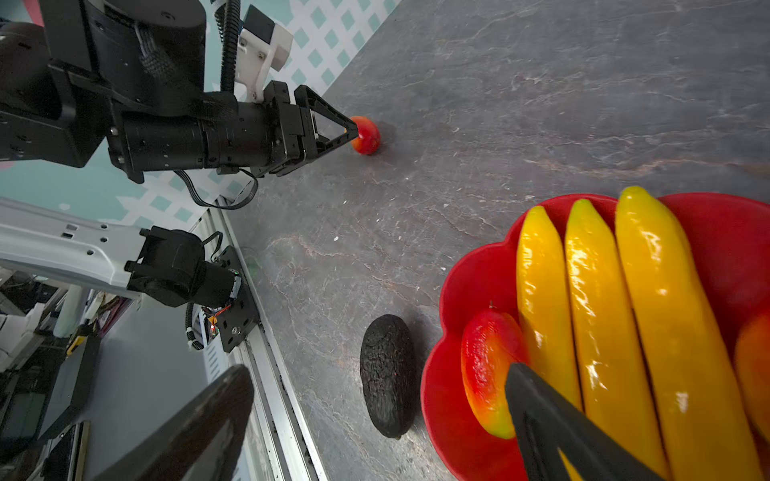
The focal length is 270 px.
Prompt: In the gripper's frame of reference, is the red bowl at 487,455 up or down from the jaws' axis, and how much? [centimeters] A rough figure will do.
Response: down: 13 cm

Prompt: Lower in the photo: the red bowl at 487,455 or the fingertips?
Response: the red bowl at 487,455

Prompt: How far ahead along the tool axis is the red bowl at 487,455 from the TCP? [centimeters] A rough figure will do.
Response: 4 cm

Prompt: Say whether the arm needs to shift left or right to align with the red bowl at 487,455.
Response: right

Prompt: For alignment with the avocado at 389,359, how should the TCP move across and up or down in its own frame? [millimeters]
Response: right: 11 mm; down: 113 mm

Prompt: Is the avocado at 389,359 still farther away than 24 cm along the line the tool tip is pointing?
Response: no

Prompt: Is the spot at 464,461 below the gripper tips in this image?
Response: yes

